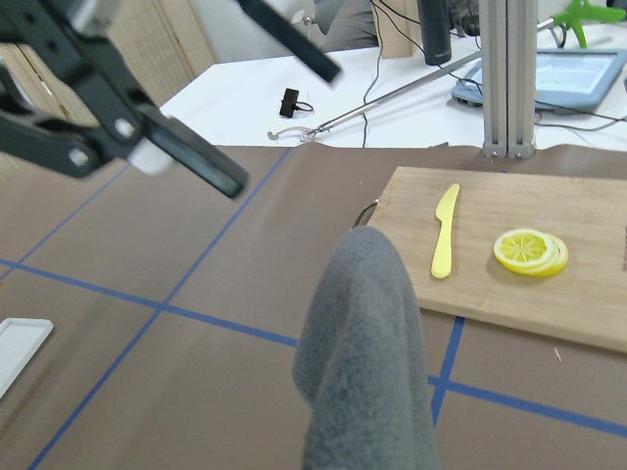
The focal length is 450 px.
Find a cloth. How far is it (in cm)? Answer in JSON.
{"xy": [390, 421], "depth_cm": 13.4}
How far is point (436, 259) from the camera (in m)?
0.54
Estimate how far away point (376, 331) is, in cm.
15.4
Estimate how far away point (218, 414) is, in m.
0.49
